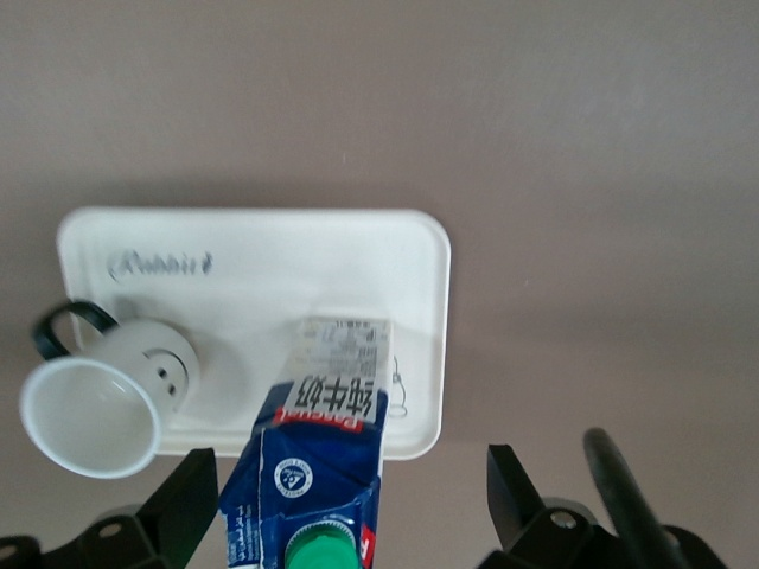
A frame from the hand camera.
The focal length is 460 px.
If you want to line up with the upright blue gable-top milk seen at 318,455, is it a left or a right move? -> Left, I think.
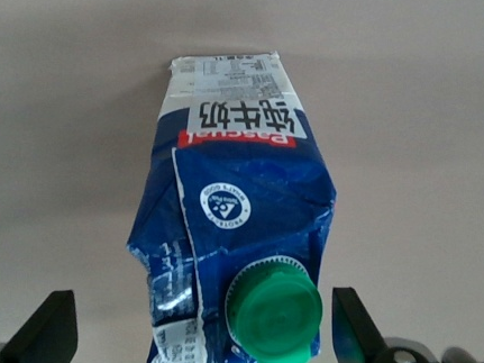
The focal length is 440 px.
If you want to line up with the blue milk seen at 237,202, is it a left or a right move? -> Right, I think.
